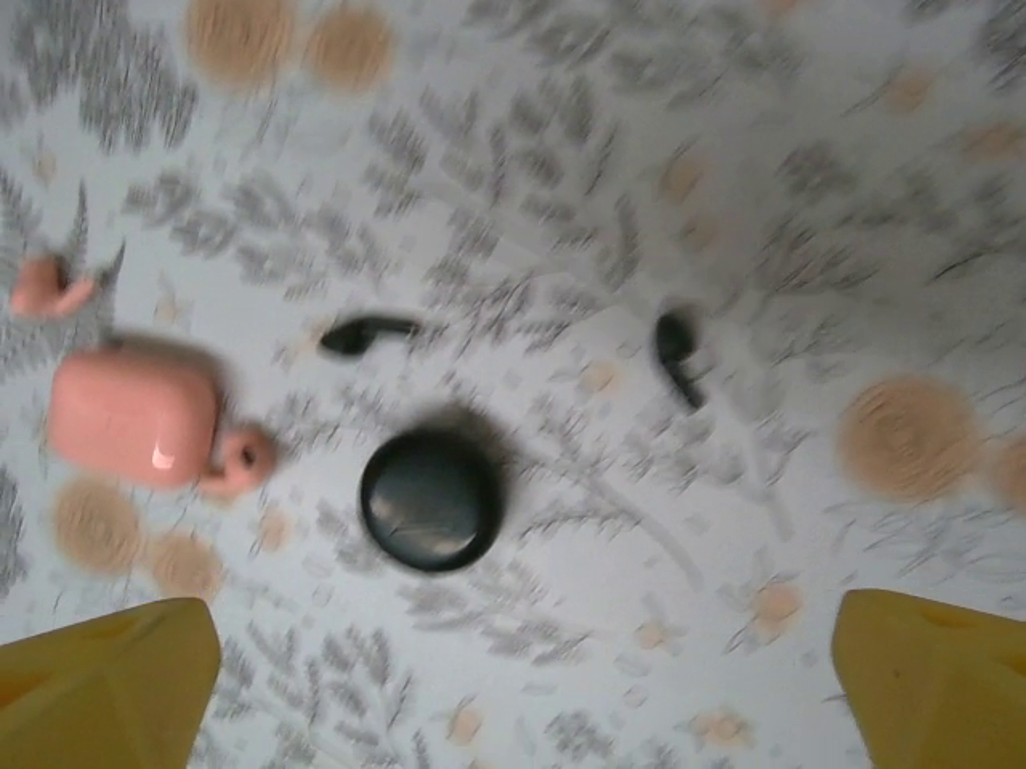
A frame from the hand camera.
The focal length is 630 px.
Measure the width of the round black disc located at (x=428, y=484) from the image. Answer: around 46 millimeters
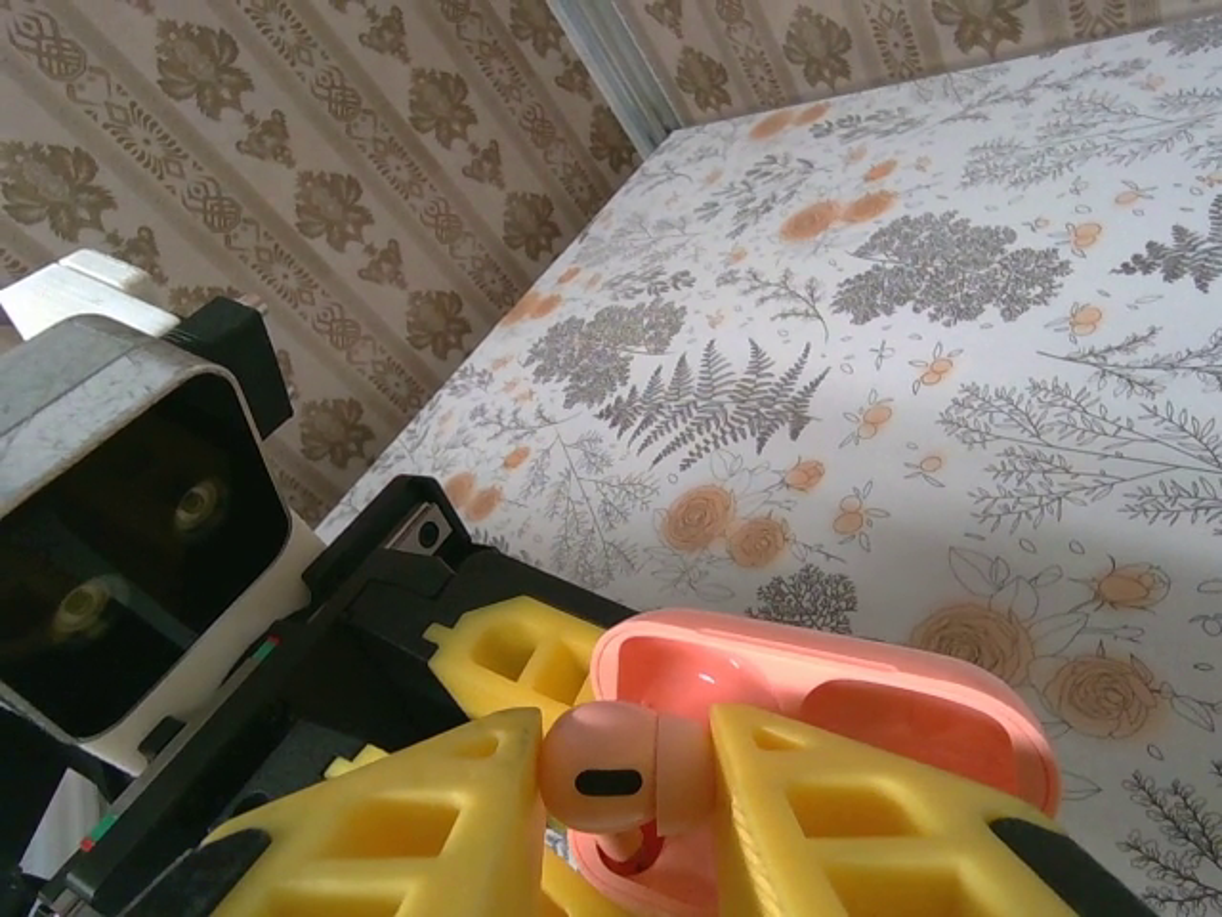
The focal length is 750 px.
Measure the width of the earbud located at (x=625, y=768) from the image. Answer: around 19 millimeters
